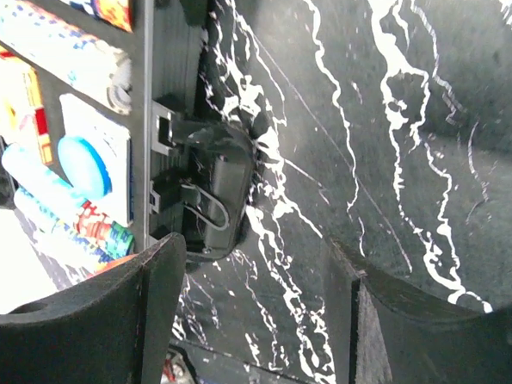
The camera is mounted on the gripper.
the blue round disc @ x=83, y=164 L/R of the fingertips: Left
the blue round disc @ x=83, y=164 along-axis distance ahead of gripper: 10 cm
